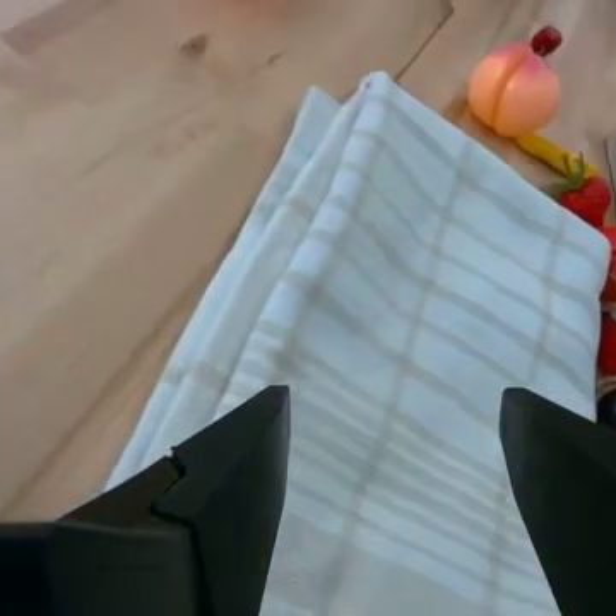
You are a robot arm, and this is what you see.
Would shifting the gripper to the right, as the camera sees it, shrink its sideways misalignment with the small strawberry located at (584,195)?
Yes.
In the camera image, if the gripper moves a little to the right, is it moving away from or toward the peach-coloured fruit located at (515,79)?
Toward.
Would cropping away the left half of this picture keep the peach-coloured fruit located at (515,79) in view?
Yes.
